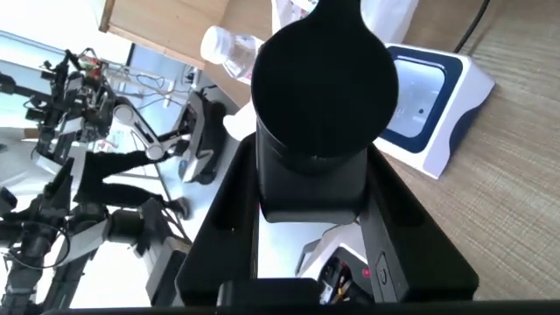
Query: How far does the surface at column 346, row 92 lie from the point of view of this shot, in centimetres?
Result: Close to 6.5 centimetres.
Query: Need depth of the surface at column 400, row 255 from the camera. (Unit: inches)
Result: Approximately 2.9 inches.
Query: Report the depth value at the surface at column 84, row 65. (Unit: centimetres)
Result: About 235.1 centimetres from the camera.
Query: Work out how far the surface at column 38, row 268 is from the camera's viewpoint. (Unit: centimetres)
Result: The camera is 60.2 centimetres from the surface at column 38, row 268.
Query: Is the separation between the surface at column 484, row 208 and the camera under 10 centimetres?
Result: no
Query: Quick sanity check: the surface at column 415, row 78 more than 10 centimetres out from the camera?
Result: yes
